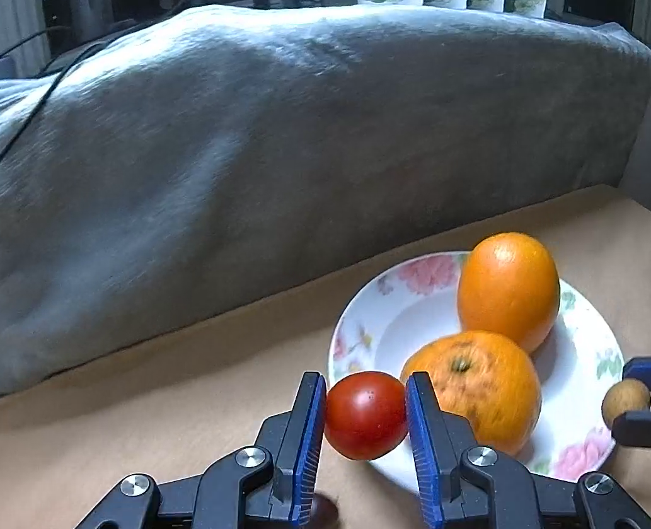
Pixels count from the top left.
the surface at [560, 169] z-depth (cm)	31.3
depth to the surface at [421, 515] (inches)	6.3
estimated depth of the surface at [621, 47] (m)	0.249
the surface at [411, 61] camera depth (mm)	203
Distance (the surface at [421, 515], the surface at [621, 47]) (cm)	42.3
